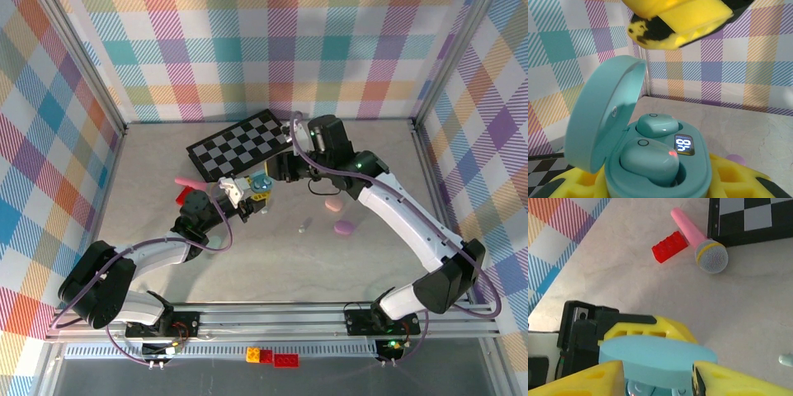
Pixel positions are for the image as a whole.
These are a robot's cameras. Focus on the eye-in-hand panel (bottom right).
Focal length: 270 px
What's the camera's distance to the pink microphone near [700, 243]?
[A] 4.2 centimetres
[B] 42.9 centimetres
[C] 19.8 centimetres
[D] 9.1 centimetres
[B]
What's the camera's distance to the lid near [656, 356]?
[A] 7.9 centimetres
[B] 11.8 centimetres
[B]
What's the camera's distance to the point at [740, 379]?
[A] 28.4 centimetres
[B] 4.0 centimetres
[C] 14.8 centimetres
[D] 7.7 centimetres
[D]
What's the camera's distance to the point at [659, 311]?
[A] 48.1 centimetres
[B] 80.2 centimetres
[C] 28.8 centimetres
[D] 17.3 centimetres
[A]
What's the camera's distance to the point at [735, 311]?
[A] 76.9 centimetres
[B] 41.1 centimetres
[B]
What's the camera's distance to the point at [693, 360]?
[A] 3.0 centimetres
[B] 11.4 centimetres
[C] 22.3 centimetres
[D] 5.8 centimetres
[B]
